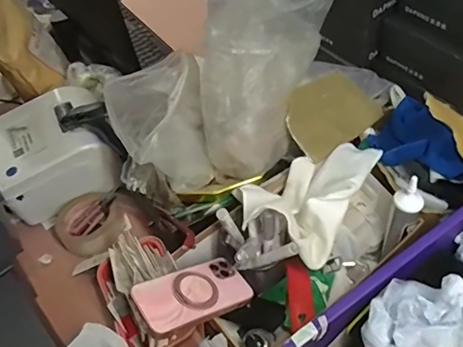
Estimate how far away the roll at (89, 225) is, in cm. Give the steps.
Edge pixels: (53, 225), (123, 225)
True size across the line of sight ≈ 11.6 cm
Size in the image = 123 − 53 = 70 px
Focal length ≈ 460 px
Depth = focal length × true size ÷ size in the image = 460 × 11.6 ÷ 70 = 76.2 cm
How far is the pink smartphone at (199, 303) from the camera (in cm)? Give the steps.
Edge pixels: (140, 315), (242, 275)
True size across the line of sight ≈ 13.2 cm
Size in the image = √((242 − 140)² + (315 − 275)²) = 110 px
Depth = focal length × true size ÷ size in the image = 460 × 13.2 ÷ 110 = 55.2 cm
